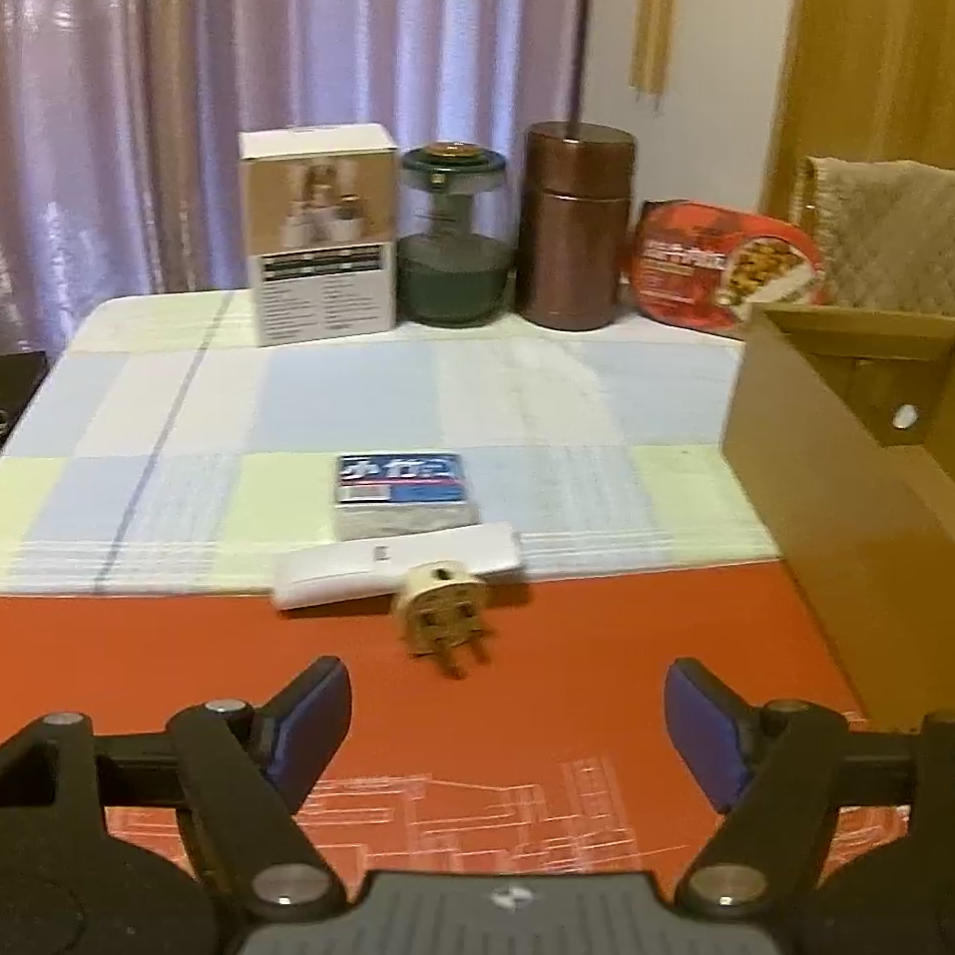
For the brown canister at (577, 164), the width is 101 millimetres.
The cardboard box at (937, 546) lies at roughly 313 millimetres from the camera.
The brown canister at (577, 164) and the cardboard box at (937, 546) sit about 474 millimetres from each other.
